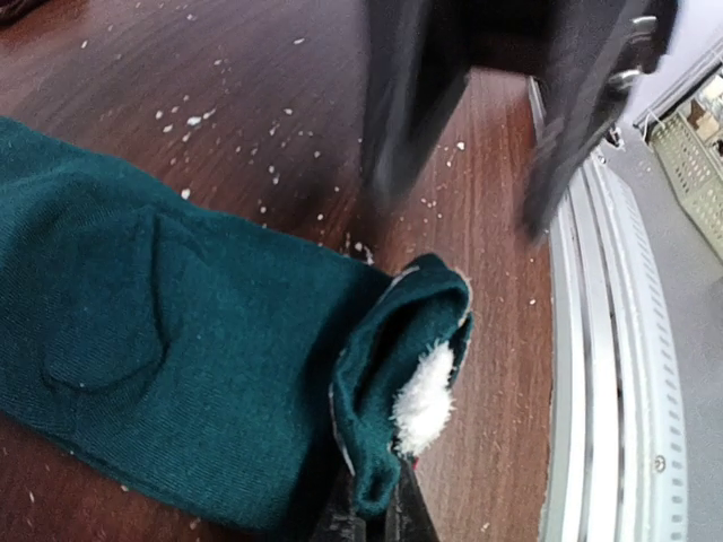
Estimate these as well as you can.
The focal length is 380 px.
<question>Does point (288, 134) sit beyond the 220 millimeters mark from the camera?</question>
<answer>No</answer>
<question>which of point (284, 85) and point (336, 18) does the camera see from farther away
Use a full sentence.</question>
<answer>As for point (284, 85) and point (336, 18), the farther away is point (336, 18).</answer>
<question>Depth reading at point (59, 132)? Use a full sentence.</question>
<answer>Point (59, 132) has a depth from the camera of 105 millimeters.</answer>
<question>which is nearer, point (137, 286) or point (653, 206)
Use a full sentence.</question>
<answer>Of point (137, 286) and point (653, 206), the one in front from the camera's view is point (137, 286).</answer>
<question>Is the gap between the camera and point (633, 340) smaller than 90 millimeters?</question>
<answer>No</answer>
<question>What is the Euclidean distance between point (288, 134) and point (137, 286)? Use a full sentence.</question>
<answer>The estimated distance from point (137, 286) to point (288, 134) is 94 millimeters.</answer>
